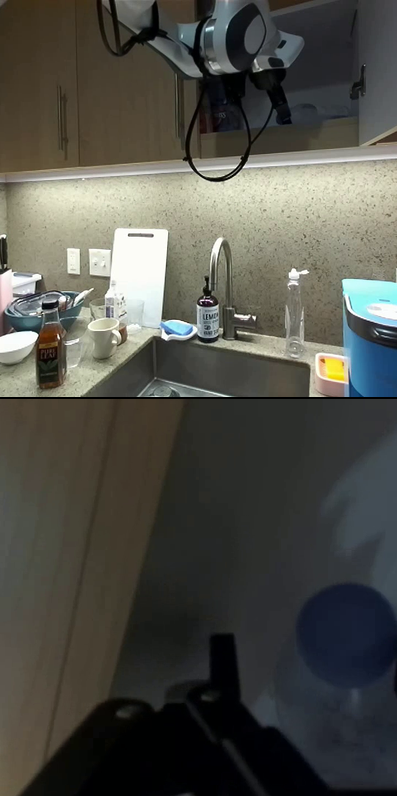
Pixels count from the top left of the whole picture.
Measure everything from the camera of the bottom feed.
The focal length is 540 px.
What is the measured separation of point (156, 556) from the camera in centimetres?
12.2

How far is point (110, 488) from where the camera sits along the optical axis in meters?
0.119

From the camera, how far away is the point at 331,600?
6.50 inches

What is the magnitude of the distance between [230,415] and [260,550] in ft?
0.181

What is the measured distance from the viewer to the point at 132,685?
0.471ft

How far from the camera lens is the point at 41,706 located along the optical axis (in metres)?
0.155

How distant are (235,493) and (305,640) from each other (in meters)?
0.056

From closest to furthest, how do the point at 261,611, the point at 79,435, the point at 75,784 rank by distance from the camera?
the point at 75,784 → the point at 79,435 → the point at 261,611

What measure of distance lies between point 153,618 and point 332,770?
122 mm

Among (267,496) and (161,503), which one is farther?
(267,496)

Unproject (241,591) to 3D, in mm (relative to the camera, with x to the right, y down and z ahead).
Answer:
(13, -2, 168)

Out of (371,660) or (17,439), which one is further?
(371,660)

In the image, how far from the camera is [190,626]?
0.496 feet

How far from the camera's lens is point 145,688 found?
0.490 feet

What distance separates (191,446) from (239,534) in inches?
1.62

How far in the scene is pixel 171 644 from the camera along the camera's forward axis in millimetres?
147

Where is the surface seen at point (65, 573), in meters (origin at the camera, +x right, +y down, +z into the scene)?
(-0.033, -0.006, 0.135)

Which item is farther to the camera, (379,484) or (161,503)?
(379,484)

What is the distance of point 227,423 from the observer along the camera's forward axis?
4.58 inches

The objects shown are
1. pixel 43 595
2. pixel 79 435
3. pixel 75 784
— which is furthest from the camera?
pixel 43 595

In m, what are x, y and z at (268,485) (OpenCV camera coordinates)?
(0.019, -0.030, 0.147)
